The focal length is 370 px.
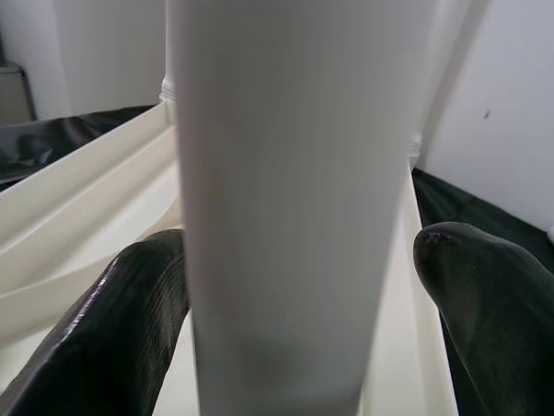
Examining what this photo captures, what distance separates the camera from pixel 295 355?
0.204ft

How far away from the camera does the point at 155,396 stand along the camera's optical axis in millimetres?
68

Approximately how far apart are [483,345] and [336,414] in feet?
0.10

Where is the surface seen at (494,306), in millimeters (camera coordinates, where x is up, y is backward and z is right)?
(-18, -68, 40)

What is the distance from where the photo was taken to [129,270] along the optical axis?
69 millimetres

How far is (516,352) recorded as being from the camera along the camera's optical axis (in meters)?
0.06

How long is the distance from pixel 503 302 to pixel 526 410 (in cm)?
1.8

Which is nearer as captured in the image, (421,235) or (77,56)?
(421,235)

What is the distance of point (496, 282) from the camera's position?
0.07m

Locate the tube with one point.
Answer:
(281, 222)

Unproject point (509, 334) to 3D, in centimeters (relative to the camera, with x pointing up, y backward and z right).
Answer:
(-2.2, -6.4, 4.1)

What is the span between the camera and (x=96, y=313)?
0.199 feet

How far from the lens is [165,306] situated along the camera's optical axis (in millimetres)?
71

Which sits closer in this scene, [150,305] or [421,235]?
[150,305]

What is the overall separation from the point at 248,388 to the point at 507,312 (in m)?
0.05

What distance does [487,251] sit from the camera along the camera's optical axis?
0.08 m

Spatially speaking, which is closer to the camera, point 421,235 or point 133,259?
point 133,259
